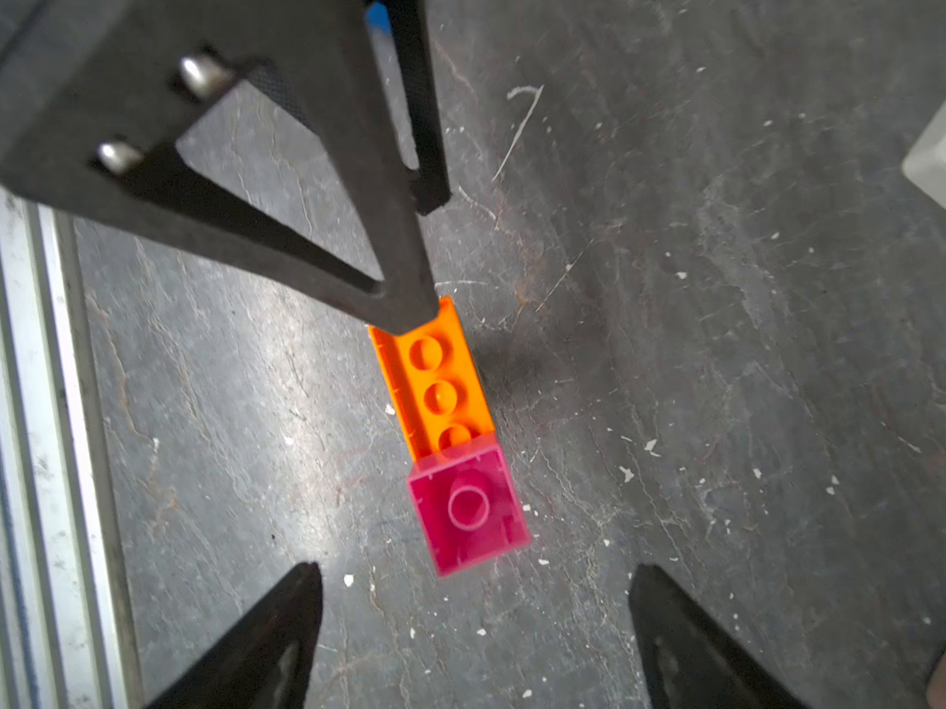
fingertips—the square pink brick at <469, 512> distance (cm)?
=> 3.6 centimetres away.
